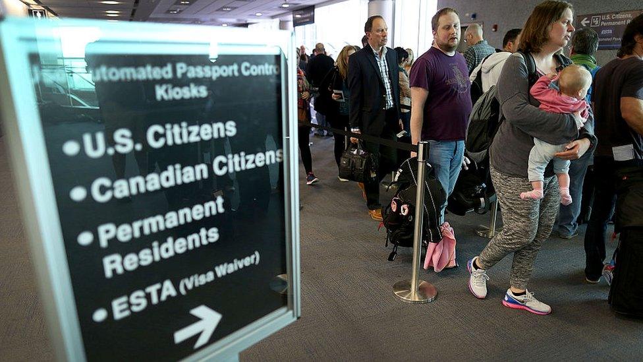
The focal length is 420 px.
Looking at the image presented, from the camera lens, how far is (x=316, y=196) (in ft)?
15.5

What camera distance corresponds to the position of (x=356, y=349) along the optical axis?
7.10 ft

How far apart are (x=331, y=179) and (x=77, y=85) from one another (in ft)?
14.5

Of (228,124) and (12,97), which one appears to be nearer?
(12,97)

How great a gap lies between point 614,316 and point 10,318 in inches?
137

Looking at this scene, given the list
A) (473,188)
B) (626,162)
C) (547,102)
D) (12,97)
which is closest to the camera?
(12,97)

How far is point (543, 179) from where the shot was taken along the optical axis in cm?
219

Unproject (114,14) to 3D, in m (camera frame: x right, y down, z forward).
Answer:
(-9.04, -7.27, 18.30)

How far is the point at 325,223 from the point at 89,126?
321 cm

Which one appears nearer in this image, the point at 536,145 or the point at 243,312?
the point at 243,312

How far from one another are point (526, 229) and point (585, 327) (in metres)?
0.67

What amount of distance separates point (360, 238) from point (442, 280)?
2.93ft

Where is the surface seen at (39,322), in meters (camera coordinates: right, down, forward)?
(-1.59, 0.80, 2.37)

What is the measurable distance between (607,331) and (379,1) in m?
9.94

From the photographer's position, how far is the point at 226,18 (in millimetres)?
20609

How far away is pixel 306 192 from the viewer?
4.89 meters

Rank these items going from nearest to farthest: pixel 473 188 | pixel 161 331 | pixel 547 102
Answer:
1. pixel 161 331
2. pixel 547 102
3. pixel 473 188

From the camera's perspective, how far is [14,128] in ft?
2.28

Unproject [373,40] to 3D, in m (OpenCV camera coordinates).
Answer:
(0.44, -1.20, 3.60)

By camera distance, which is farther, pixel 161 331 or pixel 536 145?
pixel 536 145

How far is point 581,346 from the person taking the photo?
217 cm

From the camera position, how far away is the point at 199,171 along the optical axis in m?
0.99

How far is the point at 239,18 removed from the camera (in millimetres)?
20516
